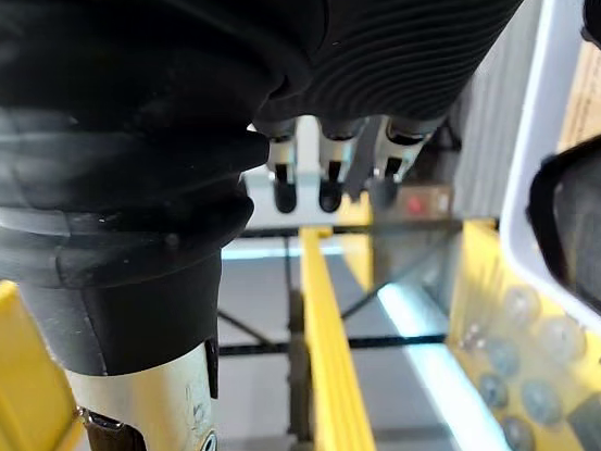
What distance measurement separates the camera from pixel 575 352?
1.984 feet

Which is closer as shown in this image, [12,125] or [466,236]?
[12,125]

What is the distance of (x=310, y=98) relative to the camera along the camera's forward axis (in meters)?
0.08

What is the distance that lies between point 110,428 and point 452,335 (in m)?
1.16

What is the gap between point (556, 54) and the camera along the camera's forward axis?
34.6 cm

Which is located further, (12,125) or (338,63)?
(338,63)

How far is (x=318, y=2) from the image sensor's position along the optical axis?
5.0cm

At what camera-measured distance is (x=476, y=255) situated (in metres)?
0.93

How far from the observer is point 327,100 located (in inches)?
3.29

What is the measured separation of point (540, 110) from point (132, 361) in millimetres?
440

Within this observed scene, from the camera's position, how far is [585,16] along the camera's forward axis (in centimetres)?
23.4

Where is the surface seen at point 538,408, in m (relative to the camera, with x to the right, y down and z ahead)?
(0.512, 0.394, 0.704)

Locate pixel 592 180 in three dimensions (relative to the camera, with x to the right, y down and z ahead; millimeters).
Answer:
(218, -33, 255)

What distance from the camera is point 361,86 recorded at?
7.9 centimetres

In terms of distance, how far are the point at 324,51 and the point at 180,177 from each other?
36 mm

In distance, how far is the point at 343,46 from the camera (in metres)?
0.06

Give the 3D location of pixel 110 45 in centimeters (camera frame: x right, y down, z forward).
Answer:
(-2.3, -2.2, 4.1)

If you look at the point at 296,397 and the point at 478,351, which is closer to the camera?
the point at 296,397

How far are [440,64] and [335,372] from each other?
0.48m

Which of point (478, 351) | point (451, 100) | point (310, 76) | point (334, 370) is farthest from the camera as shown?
point (478, 351)

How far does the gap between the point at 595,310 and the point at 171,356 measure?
30.7cm

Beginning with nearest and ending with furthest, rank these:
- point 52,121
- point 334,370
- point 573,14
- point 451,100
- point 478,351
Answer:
point 52,121 < point 451,100 < point 573,14 < point 334,370 < point 478,351

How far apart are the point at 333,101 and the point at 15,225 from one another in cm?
7.1
